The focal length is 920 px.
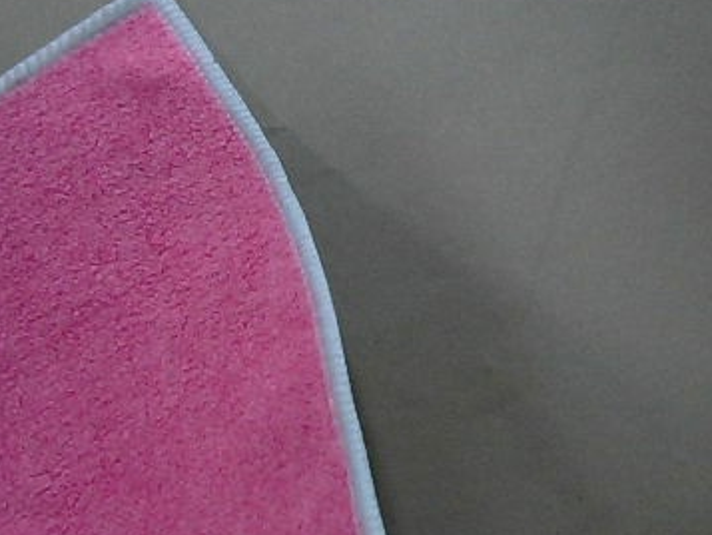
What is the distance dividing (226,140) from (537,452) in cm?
12.6

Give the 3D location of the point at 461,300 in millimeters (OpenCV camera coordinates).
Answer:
(30, 9, 264)

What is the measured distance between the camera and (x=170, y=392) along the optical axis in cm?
26.5

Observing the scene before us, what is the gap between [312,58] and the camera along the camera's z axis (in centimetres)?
27.2

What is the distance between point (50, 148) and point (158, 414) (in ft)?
0.281

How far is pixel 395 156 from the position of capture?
0.268 meters

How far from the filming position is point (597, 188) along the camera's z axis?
26.2 centimetres

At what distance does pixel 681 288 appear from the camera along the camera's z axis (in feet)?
0.850

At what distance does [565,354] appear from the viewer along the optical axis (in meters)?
0.261

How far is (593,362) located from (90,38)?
0.175m

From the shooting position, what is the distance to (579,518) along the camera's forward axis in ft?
0.848

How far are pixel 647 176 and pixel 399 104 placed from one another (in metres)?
0.073

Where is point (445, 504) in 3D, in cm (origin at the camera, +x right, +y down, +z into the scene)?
(2.5, 6.7, 26.2)

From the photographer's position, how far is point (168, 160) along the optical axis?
10.65 inches

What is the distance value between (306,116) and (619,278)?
10.1 cm

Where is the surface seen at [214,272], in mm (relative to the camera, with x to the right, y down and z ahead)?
(-41, 1, 268)

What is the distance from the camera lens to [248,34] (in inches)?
10.77

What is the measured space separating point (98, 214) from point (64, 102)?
36mm
